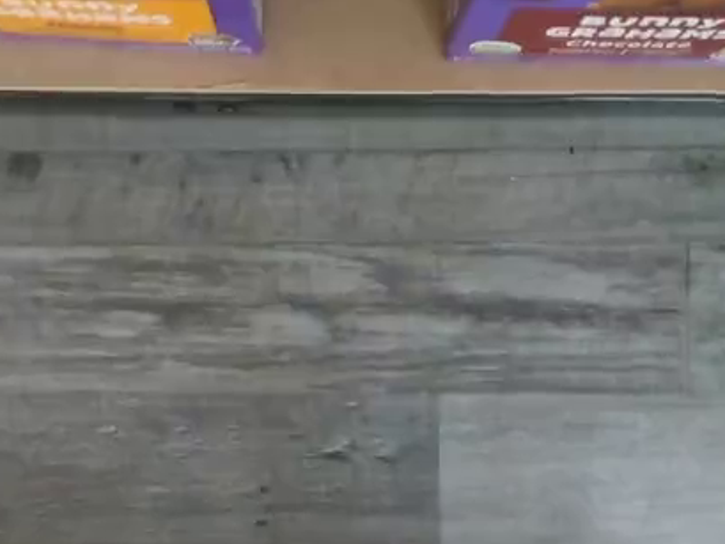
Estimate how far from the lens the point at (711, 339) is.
about 54.7 centimetres
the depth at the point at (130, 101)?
about 54.1 centimetres
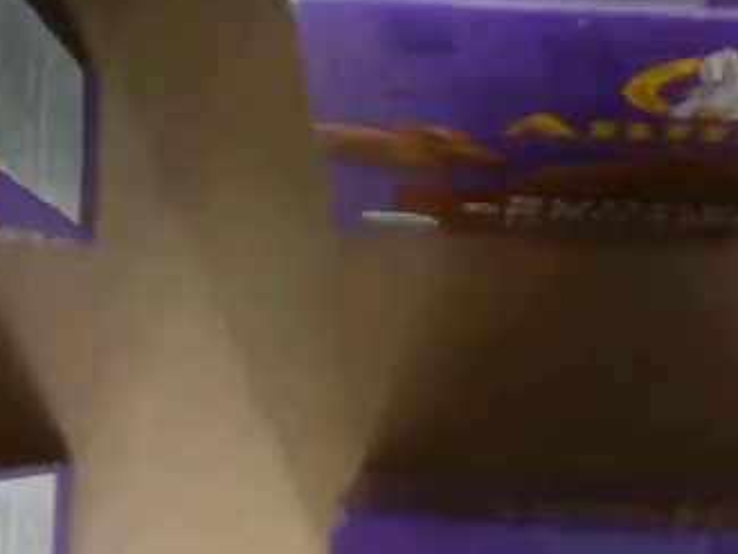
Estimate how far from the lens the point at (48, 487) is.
about 35.3 centimetres
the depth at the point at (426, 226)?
about 36.7 centimetres
